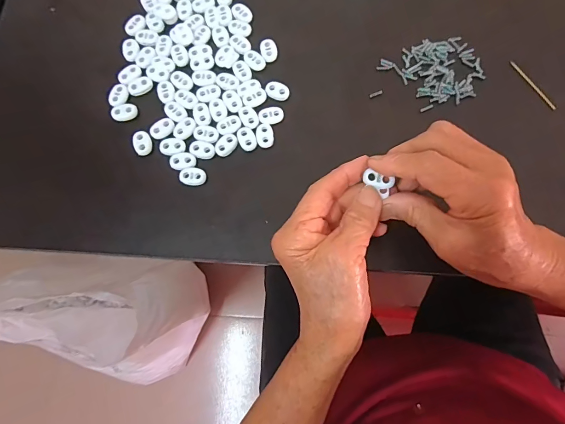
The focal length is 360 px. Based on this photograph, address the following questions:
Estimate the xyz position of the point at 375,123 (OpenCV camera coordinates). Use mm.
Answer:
(85, -80, 326)

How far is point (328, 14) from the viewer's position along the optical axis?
358 millimetres

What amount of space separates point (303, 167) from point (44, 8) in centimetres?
31.2

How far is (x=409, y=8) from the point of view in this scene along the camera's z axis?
35.1 cm

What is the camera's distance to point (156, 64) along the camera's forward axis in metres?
0.353

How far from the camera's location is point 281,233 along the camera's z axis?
0.776 ft

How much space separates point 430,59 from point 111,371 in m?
0.877

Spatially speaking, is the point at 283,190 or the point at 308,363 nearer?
the point at 308,363

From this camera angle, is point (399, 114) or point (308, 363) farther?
point (399, 114)

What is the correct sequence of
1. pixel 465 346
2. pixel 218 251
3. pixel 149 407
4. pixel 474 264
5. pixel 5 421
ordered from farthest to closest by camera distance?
pixel 149 407, pixel 5 421, pixel 465 346, pixel 218 251, pixel 474 264

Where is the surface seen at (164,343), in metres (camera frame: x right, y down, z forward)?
(-0.268, 0.302, 0.861)

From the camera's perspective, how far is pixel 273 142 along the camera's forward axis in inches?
12.96

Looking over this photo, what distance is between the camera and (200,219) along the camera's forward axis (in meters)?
0.320

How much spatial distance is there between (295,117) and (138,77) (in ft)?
0.500

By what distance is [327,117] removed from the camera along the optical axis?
33.1cm

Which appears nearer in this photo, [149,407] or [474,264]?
[474,264]

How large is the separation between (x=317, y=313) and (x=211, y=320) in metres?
0.860

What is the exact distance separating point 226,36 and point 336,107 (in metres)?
0.128

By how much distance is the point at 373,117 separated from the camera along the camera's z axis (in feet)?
1.073

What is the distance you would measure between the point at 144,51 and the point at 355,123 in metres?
0.212

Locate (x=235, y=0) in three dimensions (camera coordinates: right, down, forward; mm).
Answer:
(-46, -210, 366)

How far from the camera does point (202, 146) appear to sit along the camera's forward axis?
33.0 centimetres

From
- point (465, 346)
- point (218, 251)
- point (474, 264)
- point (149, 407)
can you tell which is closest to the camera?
point (474, 264)
